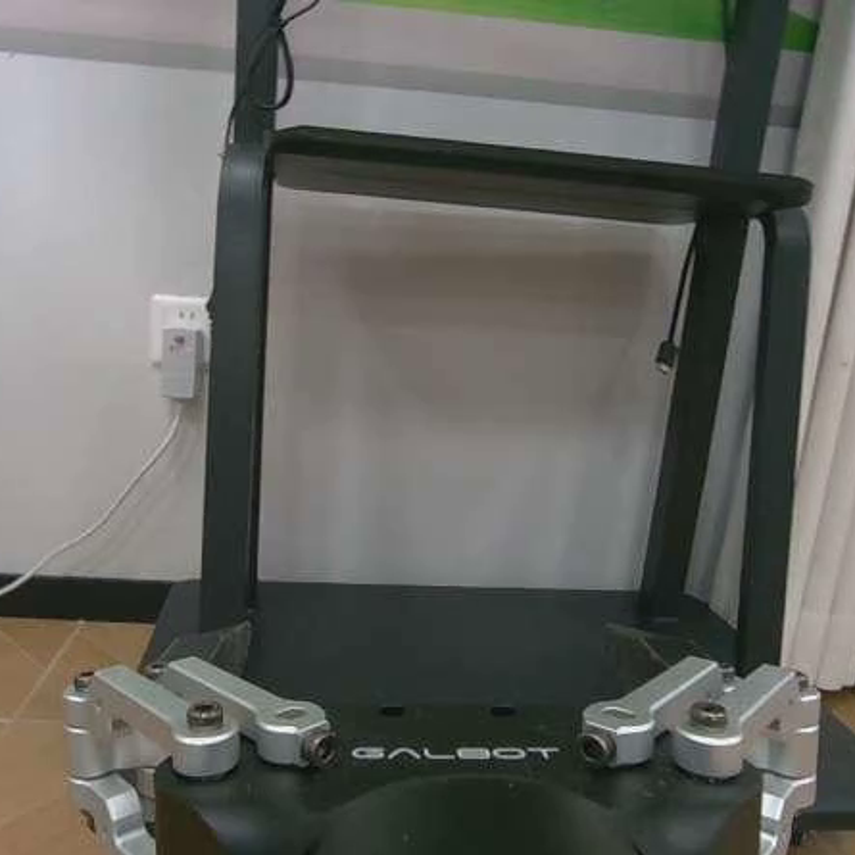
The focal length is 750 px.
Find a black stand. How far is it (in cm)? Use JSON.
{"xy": [314, 629], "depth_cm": 84.8}
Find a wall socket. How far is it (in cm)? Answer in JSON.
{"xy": [173, 312], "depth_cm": 90.0}
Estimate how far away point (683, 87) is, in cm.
88.4
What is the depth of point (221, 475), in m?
0.66
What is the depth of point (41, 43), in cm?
82.5
